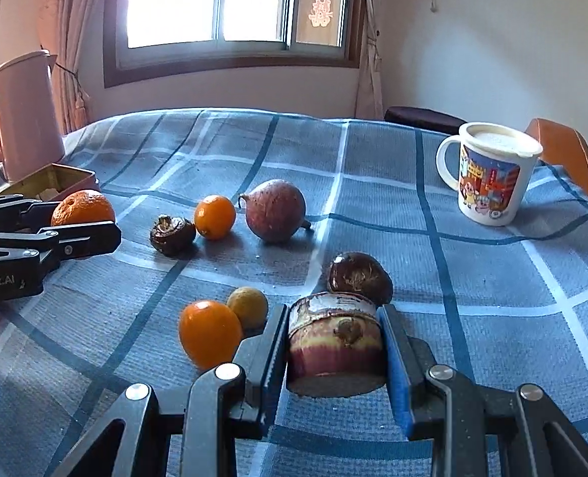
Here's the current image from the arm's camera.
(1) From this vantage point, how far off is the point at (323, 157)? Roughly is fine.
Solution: 0.39 metres
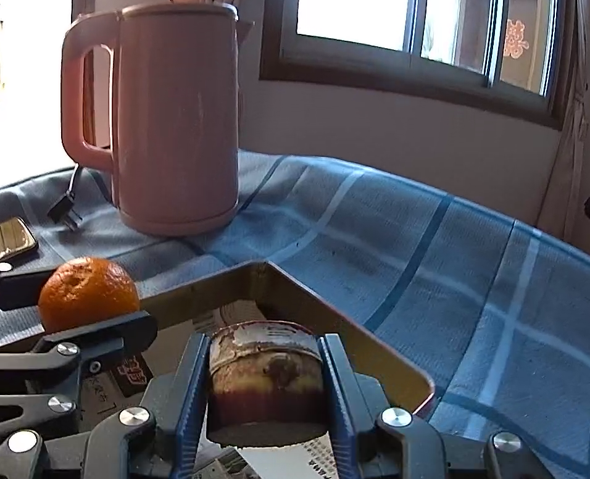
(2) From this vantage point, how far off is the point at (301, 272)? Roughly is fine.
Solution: 0.33 metres
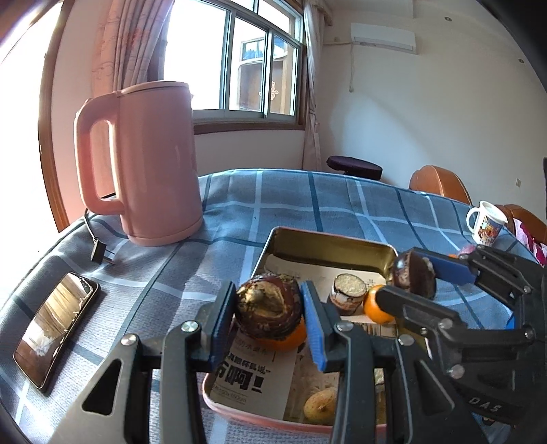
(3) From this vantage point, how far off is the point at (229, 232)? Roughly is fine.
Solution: 0.31 metres
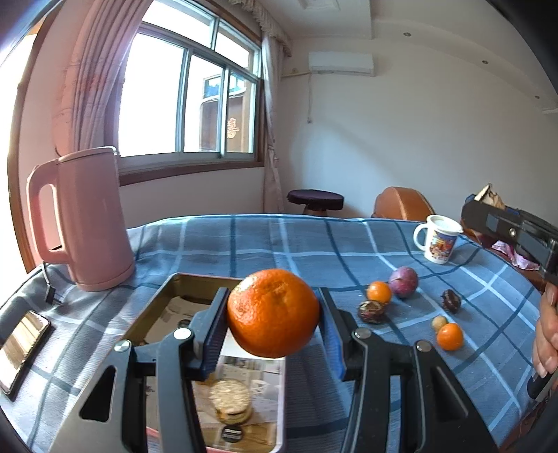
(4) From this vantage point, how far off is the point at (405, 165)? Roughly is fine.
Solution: 2.03 metres
